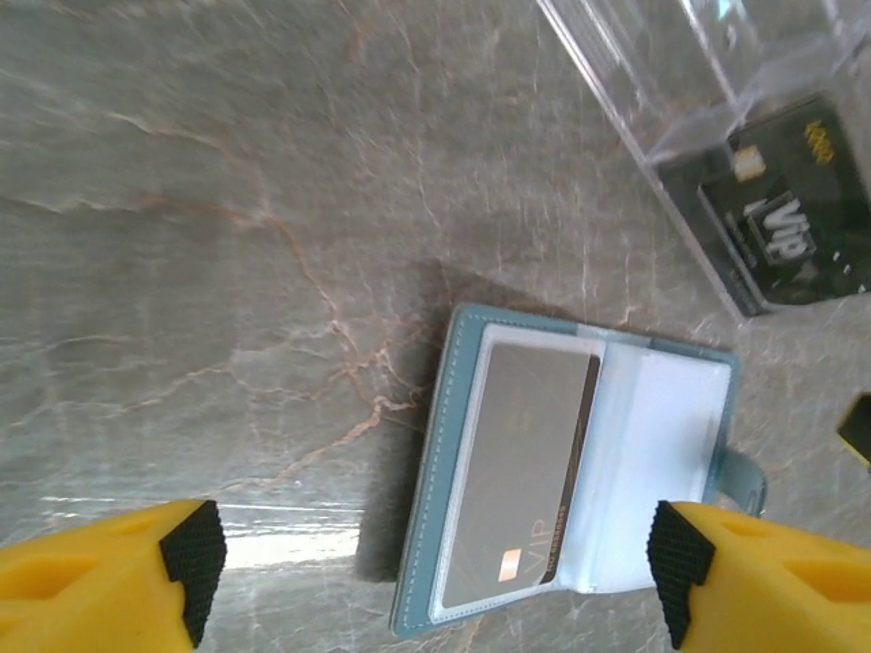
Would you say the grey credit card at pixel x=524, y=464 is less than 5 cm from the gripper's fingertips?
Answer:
No.
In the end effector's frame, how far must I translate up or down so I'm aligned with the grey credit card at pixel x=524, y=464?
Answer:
4.8 cm down.
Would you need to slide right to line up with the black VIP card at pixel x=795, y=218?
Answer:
Yes.
